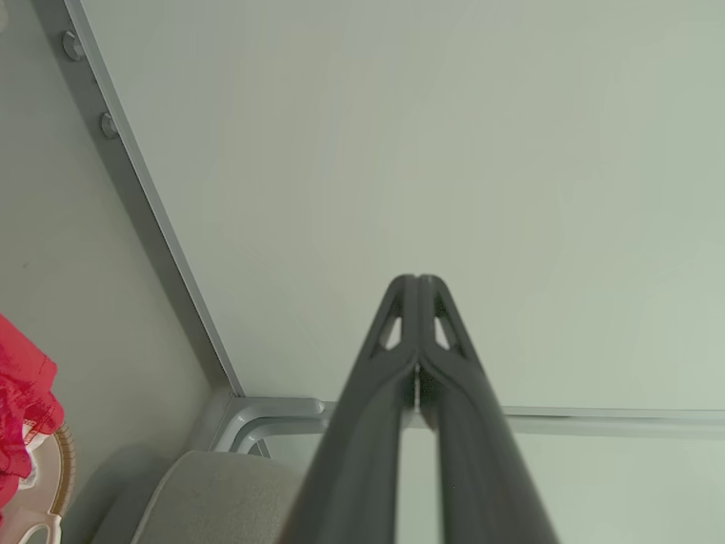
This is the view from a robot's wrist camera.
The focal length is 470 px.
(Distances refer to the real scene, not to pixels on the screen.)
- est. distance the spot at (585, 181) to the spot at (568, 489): 75.6 centimeters
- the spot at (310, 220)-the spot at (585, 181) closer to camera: The spot at (585, 181)
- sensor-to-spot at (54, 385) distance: 61.8 centimeters
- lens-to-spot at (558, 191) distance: 58.1 centimeters
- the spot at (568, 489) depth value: 99.4 centimeters
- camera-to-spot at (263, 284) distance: 76.7 centimeters
